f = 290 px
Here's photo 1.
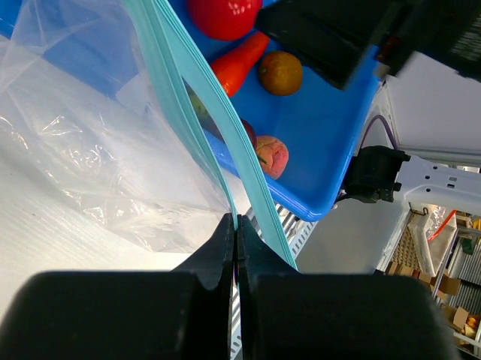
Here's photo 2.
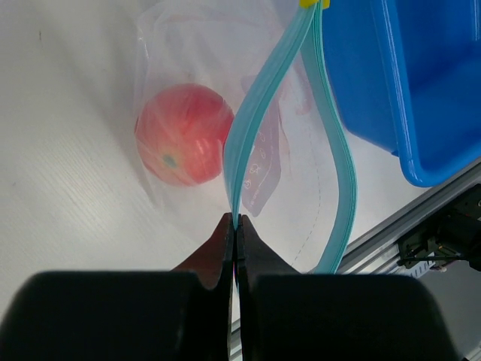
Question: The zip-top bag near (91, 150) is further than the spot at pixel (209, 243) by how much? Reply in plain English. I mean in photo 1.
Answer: About 181 millimetres further away.

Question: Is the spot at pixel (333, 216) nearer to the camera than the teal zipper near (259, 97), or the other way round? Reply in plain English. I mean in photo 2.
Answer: The teal zipper near (259, 97).

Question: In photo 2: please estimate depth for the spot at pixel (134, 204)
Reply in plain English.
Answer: It's roughly 311 millimetres from the lens.

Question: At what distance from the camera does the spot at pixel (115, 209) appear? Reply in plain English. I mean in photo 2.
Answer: 306 millimetres.

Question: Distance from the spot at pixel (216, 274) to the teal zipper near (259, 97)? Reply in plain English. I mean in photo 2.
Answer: Somewhere around 76 millimetres.

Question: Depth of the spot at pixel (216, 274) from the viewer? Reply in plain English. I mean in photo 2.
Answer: I'd say 74 millimetres.

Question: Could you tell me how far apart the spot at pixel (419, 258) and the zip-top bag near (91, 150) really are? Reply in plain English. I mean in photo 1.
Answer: I'd say 1105 millimetres.

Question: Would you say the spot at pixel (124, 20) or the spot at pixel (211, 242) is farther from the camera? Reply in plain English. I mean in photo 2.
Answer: the spot at pixel (124, 20)

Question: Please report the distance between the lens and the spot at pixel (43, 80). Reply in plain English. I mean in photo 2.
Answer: Estimated at 250 millimetres.

